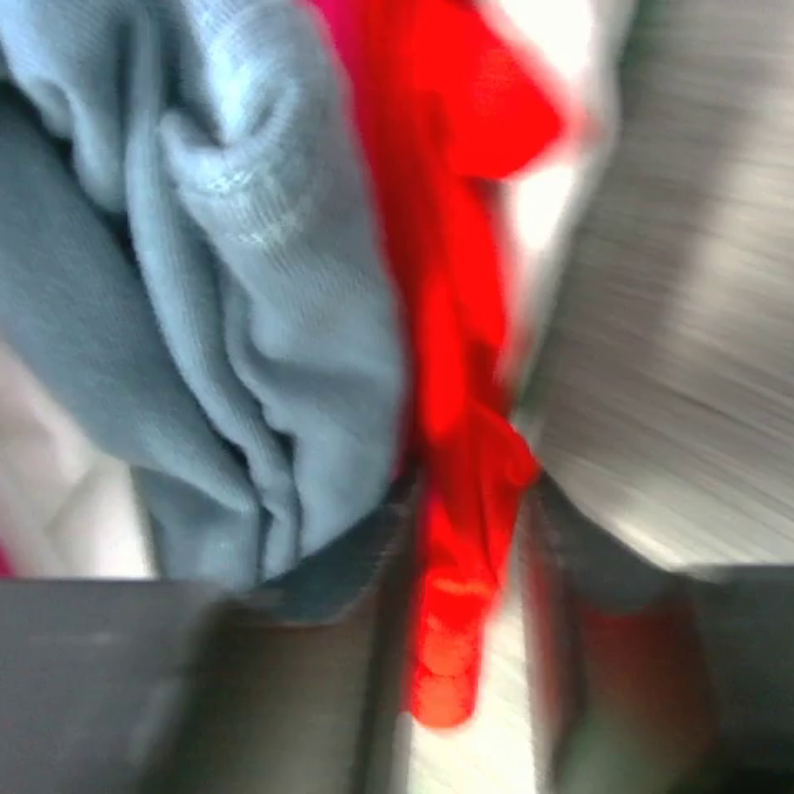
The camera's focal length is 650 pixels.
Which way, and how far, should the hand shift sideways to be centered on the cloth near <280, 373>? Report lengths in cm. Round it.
That's 3 cm to the left.
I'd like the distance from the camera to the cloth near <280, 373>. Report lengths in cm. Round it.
Around 10 cm.
